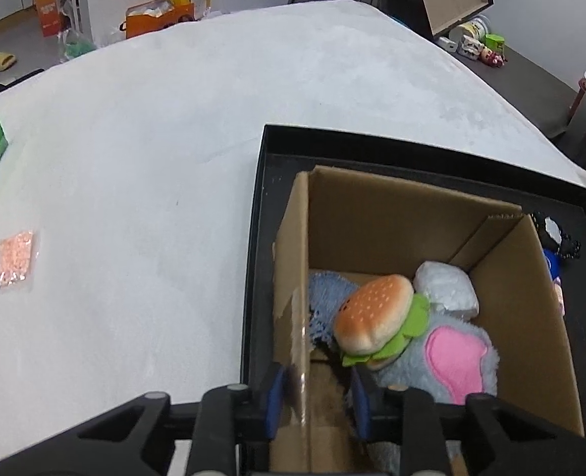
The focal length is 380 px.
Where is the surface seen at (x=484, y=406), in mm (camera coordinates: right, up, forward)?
(49, -42, 79)

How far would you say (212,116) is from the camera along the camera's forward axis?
397 mm

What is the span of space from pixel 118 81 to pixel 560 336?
54.0 cm

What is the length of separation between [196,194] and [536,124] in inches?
23.18

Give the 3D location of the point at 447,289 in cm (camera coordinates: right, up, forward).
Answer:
(10.7, -3.4, 24.4)

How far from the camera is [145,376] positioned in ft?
0.74

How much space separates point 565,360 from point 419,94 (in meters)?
0.42

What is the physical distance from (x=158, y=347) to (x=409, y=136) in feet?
1.14

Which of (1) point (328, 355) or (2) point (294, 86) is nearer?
(1) point (328, 355)

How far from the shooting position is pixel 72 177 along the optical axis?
33.1 cm

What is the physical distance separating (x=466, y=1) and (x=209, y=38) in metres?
0.65

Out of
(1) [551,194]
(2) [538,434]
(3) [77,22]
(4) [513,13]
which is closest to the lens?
(2) [538,434]

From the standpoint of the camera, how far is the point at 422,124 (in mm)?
433

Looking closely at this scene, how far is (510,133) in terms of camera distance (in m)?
0.46

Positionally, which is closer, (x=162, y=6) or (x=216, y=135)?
(x=216, y=135)

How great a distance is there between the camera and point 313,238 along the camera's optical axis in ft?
0.79

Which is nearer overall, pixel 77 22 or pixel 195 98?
pixel 195 98

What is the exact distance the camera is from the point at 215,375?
233 millimetres

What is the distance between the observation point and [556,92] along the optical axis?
69.2 cm

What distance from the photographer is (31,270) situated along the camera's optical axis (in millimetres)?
267

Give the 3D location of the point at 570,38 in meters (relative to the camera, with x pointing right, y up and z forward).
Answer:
(0.702, 0.555, 0.679)

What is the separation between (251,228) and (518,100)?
0.63 metres

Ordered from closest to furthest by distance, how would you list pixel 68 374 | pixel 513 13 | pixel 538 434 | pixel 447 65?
pixel 538 434 < pixel 68 374 < pixel 447 65 < pixel 513 13
